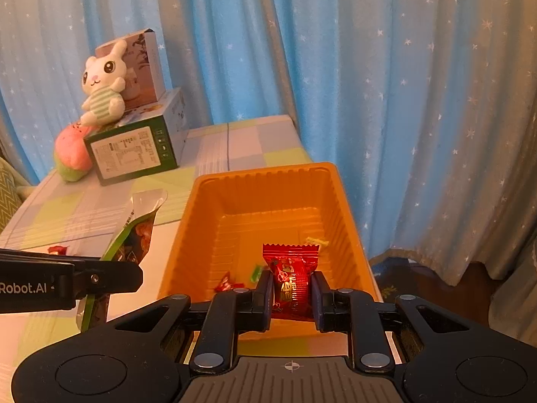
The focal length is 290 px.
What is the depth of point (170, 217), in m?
0.465
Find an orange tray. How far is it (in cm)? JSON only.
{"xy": [234, 211], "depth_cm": 45.3}
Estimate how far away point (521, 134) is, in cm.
65.1
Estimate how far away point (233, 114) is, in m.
0.890
